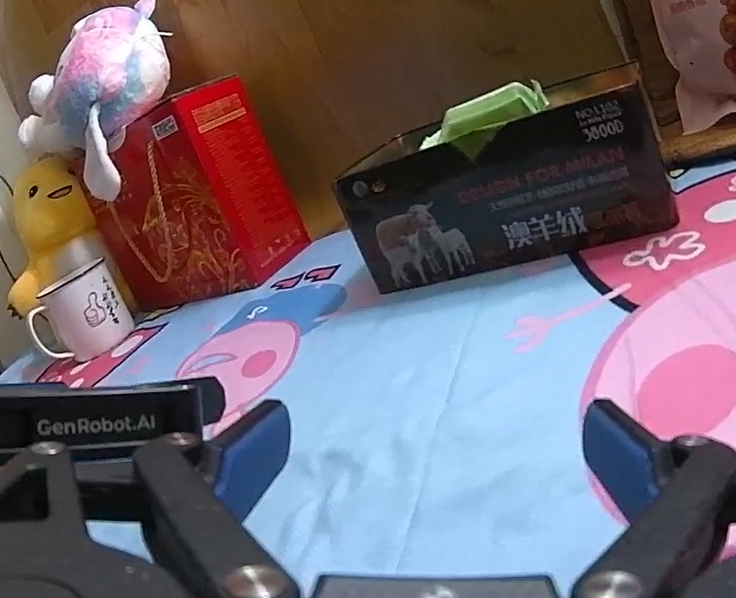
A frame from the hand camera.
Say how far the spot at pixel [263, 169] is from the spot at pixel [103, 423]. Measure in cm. I get 45.7 centimeters.
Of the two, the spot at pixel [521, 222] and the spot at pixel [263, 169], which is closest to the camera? Going with the spot at pixel [521, 222].
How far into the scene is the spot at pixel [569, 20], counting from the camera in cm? Somewhere near 47.7 centimeters.
